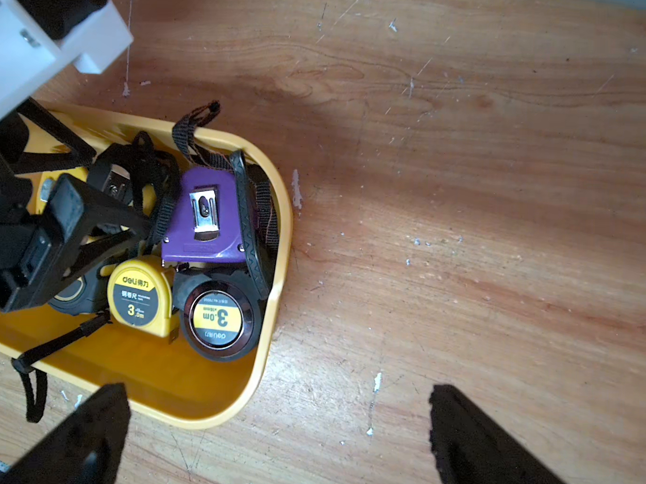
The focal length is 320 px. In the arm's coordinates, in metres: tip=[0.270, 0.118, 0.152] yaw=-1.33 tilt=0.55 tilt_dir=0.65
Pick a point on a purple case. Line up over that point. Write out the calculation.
Purple case: pixel (215, 245)
Where the gripper would land: (331, 306)
Error right in the picture ≈ -0.069 m
Error up in the picture ≈ 0.042 m
Picture right, in the arm's axes = (cos(yaw), sin(yaw)) = (cos(-1.33), sin(-1.33)) = (0.238, -0.971)
Picture up, in the arm's axes = (-sin(yaw), cos(yaw)) = (0.971, 0.238)
Move = error right · picture right + error up · picture up = -0.069 · (0.238, -0.971) + 0.042 · (0.971, 0.238) = (0.024, 0.077) m
Target = tip + move = (0.270, 0.118) + (0.024, 0.077) = (0.294, 0.195) m
Distance to move = √(0.024² + 0.077²) = 0.081 m
Already lined up (within 0.02 m)? 0.081 ≥ 0.02, so no
